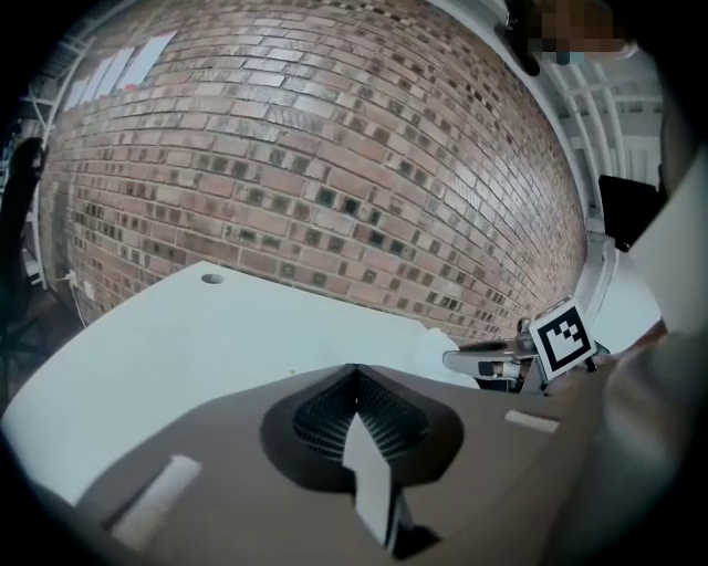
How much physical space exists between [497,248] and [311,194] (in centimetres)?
81.5

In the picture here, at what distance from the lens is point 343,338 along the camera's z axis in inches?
14.12

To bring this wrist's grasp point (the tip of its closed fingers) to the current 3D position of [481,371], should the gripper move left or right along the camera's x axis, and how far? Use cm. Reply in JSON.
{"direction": "right", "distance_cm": 15.3}

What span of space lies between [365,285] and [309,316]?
0.233 metres

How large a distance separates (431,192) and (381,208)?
193mm

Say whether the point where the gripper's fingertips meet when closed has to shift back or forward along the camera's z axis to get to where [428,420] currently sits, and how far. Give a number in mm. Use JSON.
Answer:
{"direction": "back", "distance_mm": 66}

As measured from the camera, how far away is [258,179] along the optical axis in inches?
14.87

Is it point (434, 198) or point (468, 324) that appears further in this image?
point (468, 324)

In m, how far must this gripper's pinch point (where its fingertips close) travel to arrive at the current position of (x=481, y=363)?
0.169

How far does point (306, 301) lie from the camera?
0.454 meters

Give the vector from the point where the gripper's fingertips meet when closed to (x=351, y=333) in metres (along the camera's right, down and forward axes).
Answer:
(-0.013, 0.070, 0.280)

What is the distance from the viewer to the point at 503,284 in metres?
0.719

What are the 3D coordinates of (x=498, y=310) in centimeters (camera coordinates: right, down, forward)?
(83.6, 16.2, 77.8)

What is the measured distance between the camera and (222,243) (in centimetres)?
41.3

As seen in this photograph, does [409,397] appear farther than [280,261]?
No

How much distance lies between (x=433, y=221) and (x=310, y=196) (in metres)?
0.406

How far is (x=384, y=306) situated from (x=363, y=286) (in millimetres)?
118

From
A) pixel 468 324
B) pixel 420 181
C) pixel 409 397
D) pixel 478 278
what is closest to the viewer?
pixel 409 397

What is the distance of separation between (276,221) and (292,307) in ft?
0.807

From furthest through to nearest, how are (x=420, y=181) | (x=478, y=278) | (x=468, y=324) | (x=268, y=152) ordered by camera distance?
(x=468, y=324), (x=478, y=278), (x=420, y=181), (x=268, y=152)

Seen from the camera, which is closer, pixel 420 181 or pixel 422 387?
pixel 422 387

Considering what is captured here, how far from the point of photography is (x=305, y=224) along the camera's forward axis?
0.449 meters

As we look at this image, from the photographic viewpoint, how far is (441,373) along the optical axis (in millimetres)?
218

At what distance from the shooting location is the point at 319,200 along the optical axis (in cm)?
43.4

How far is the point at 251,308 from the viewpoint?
12.66 inches

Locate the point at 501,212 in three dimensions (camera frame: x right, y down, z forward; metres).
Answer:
(0.665, -0.313, 0.570)

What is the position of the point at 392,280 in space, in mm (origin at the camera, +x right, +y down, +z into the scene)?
(134, -7, 567)
